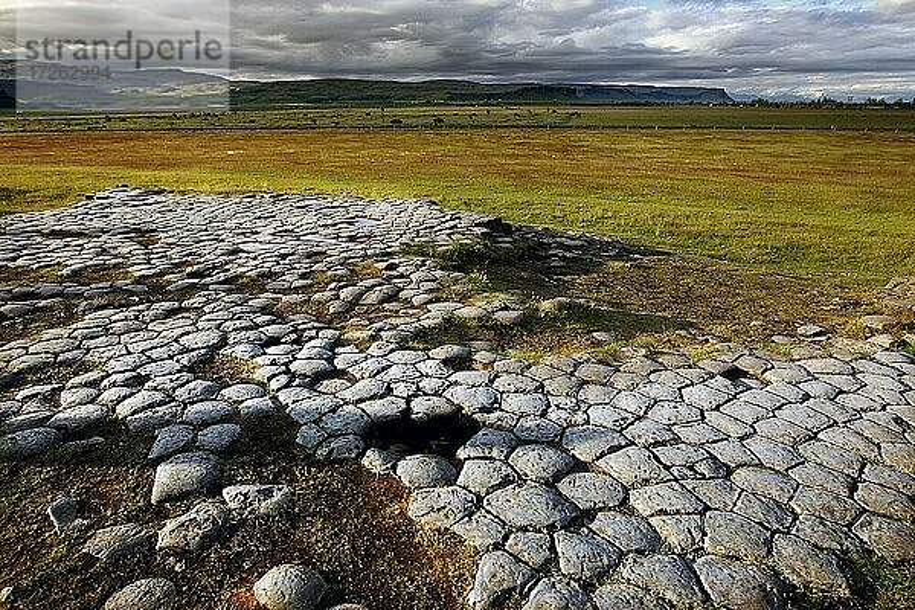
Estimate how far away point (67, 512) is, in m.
3.826
